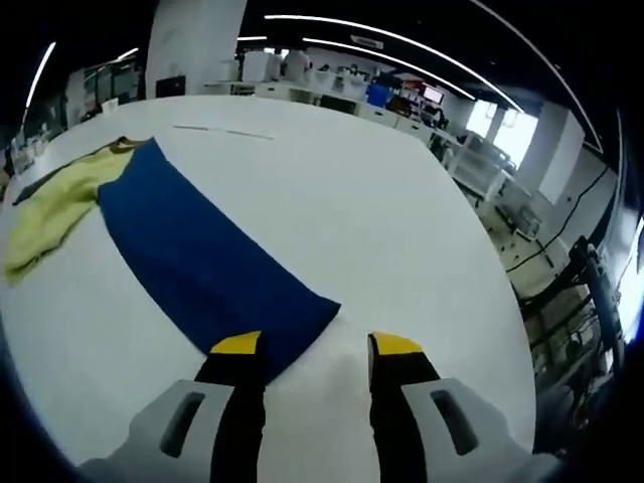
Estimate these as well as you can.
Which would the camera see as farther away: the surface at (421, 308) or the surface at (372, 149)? The surface at (372, 149) is deeper.
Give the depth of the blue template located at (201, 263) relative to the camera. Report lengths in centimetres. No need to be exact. That's 15 centimetres.
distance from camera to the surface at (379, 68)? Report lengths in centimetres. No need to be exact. Looks like 374 centimetres.
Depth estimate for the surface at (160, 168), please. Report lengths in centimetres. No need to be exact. Its depth is about 24 centimetres.
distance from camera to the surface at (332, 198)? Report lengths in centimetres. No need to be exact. Around 26 centimetres.
